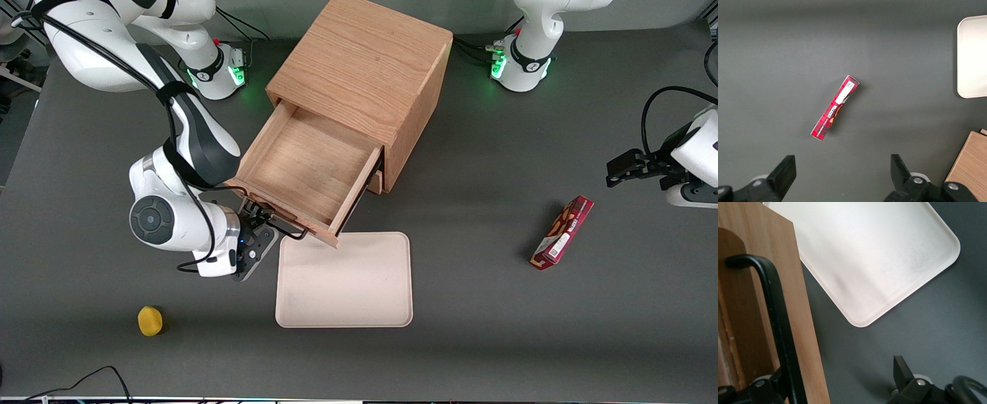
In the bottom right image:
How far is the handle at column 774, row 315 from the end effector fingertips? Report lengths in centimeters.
7.9 cm
